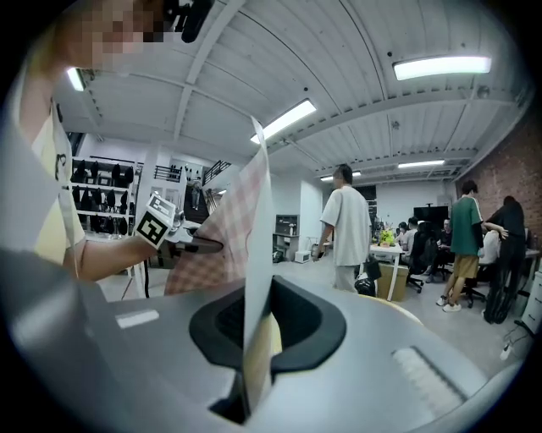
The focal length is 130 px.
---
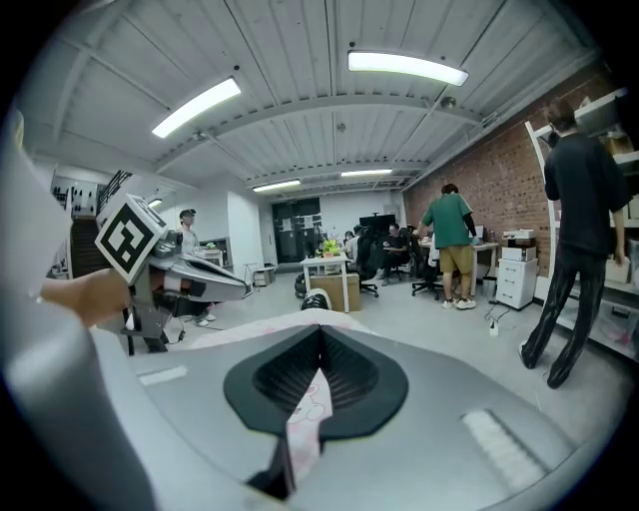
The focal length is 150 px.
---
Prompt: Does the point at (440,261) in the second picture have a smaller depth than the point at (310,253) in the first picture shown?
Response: Yes

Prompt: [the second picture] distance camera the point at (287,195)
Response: 4.50 metres

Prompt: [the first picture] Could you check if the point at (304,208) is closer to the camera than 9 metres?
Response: Yes

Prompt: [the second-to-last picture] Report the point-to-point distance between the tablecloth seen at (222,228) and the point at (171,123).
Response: 3.03 metres

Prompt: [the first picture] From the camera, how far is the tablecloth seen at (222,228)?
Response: 0.28 metres

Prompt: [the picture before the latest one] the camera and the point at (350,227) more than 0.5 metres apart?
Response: Yes

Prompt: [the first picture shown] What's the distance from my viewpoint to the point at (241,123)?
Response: 2.05 metres

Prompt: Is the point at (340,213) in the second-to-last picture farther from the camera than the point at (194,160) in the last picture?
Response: No

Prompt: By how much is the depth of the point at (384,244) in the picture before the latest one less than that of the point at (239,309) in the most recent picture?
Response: 0.71 metres

